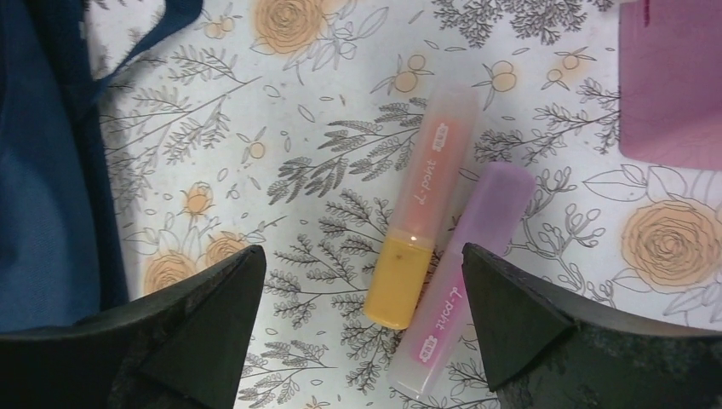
Input: 5 centimetres: is the surface at column 203, row 342 farther than that from the camera?
Output: yep
Input: What's the depth of the pink highlighter near column 444, row 302 in this frame (cm)? Roughly is fine. Say it as you would aloud.
Output: seventeen centimetres
Input: Guess how far the surface at column 169, row 375 is from the lens. Measure in cm. Roughly is fine. Say it as you would aloud.
Output: eight centimetres
Input: How far would I have to move to get from the pink highlighter near column 444, row 302 to the orange highlighter near column 400, row 282 in a straight line (cm)? Roughly is fine. Say it as you would aloud.
Output: two centimetres
